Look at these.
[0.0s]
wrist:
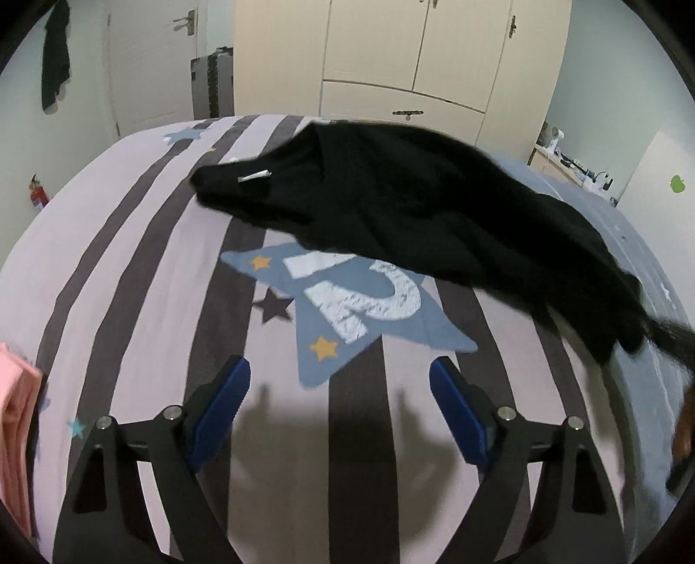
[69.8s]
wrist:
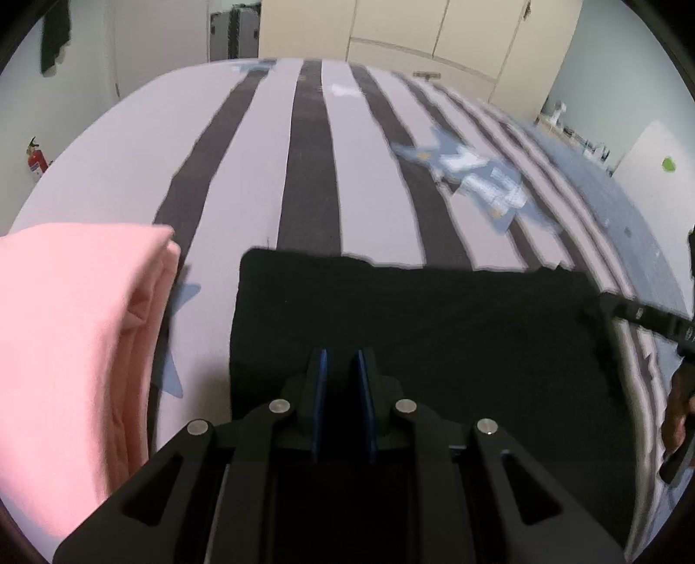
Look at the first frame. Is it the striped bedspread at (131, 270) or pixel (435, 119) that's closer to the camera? The striped bedspread at (131, 270).
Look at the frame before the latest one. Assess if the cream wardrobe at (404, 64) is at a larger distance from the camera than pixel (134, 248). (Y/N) Y.
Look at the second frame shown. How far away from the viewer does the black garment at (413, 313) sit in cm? About 13.9cm.
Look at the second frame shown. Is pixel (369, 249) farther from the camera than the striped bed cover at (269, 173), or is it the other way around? The striped bed cover at (269, 173).
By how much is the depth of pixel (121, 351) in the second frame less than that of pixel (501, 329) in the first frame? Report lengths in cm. 11.9cm.
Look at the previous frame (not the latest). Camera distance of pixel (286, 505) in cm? About 10.5cm.
